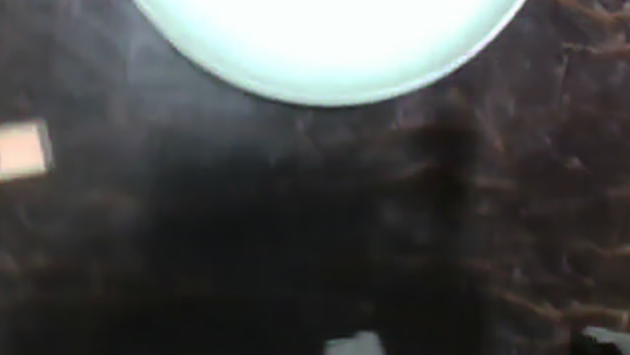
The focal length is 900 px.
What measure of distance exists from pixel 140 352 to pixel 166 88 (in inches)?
4.88

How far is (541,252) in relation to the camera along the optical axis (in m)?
0.44

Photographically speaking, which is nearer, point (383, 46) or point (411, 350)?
point (383, 46)

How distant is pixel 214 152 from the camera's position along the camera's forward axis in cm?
41.2

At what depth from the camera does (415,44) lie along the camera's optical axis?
404mm

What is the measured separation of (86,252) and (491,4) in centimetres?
21.3

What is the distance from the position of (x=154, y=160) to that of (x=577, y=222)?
204 mm

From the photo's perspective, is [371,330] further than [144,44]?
Yes

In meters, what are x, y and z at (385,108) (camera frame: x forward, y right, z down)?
(0.417, 0.033, -0.032)

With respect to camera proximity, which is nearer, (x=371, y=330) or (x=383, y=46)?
(x=383, y=46)

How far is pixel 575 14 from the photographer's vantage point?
41.9cm

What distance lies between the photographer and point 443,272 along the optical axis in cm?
43.5

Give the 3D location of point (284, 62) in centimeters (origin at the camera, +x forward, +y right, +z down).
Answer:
(40.1, -1.4, -5.1)

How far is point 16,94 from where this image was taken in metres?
0.40

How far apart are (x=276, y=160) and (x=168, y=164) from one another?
1.93 inches

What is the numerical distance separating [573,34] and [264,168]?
15.8cm

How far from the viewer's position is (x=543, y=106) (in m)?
0.43

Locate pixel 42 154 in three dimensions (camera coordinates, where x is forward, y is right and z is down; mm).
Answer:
(397, -119, -10)

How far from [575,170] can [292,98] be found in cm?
14.4

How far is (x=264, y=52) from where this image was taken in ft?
1.31

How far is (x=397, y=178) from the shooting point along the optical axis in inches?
16.69
